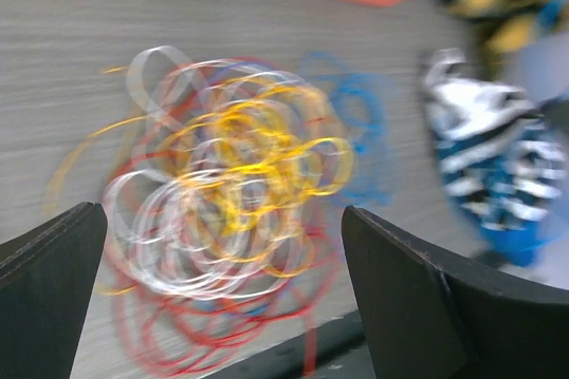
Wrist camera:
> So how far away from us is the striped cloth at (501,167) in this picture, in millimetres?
560 mm
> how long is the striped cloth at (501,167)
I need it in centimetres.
27.1 cm
